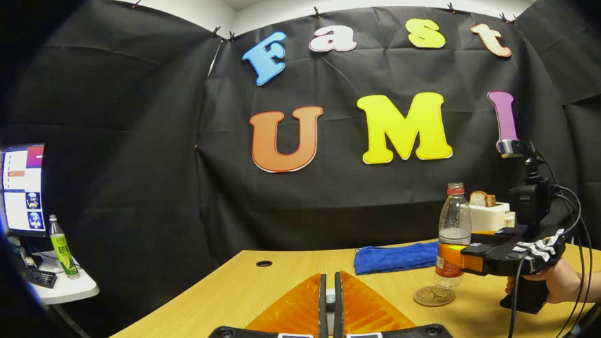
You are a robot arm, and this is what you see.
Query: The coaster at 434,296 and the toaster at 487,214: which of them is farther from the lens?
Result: The toaster
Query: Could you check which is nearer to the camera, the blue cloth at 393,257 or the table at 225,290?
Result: The table
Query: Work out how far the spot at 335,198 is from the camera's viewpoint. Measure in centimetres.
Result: About 75.8 cm
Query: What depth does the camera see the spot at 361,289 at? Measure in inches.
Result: About 4.3 in
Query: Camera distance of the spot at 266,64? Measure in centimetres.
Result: About 96.6 cm
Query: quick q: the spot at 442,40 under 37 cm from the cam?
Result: Nope
